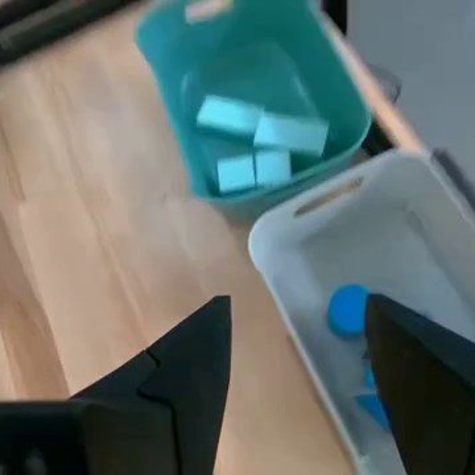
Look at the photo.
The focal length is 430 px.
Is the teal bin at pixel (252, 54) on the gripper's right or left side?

left

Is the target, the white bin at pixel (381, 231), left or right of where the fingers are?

right

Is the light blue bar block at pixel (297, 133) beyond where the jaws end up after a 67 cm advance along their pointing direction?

No.

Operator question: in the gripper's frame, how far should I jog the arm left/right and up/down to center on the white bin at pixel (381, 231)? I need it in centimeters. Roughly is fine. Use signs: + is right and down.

[9, 7]

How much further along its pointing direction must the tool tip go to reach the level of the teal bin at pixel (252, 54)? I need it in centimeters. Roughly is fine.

39

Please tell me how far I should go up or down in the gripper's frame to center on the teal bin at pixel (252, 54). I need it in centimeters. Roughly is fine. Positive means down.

-8

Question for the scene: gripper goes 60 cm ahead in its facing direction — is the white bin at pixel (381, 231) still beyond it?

No.

